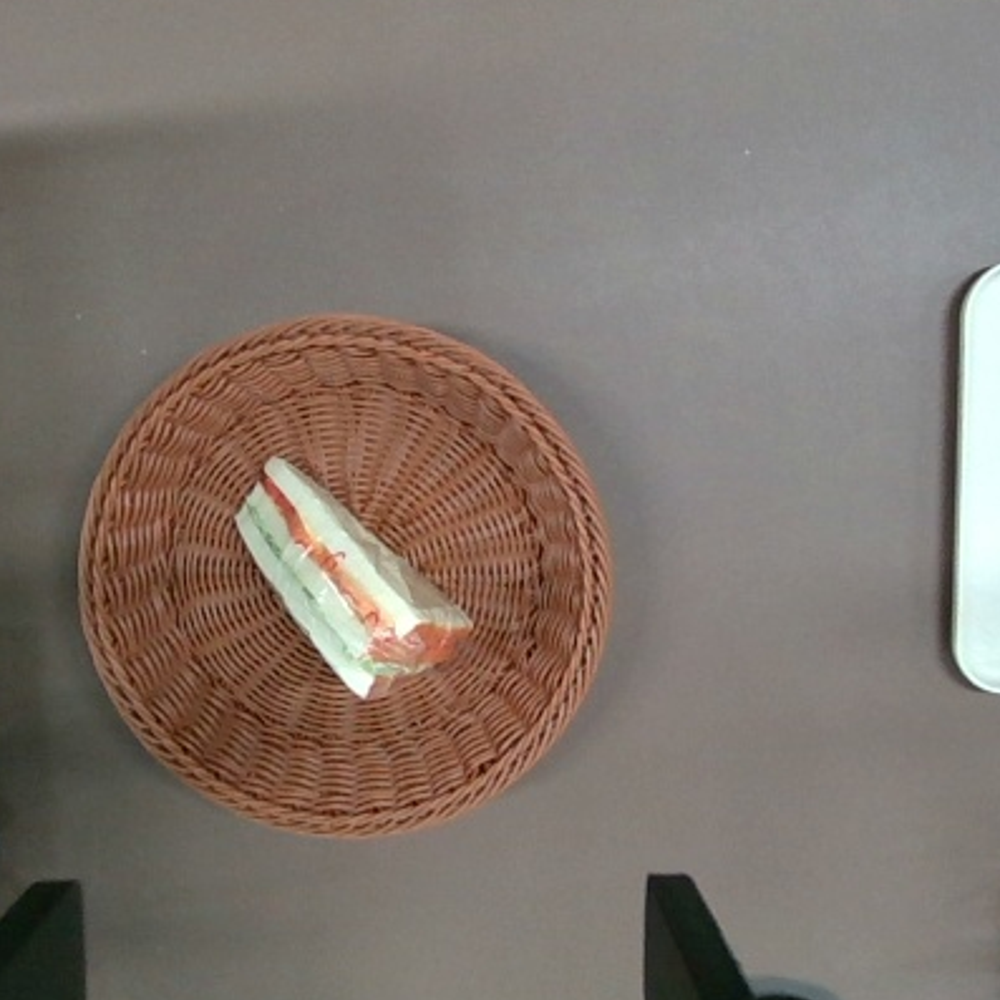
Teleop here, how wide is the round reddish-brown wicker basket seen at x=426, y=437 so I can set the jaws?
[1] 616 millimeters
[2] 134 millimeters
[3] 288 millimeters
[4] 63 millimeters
[3]
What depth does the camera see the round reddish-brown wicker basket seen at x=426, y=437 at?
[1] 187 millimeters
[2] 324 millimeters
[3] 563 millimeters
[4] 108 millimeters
[3]
